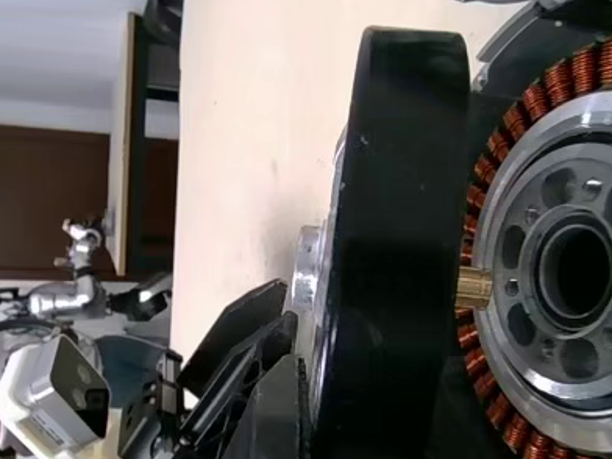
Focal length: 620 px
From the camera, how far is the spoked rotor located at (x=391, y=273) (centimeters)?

6.5 centimeters

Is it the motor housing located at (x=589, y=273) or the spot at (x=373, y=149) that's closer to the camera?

The spot at (x=373, y=149)

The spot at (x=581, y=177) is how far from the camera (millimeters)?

118 millimeters

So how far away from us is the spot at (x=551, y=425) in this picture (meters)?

0.119 meters

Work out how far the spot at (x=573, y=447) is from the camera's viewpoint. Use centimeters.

11.4 centimeters

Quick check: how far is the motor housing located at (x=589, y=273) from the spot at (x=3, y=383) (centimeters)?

21.7 centimeters

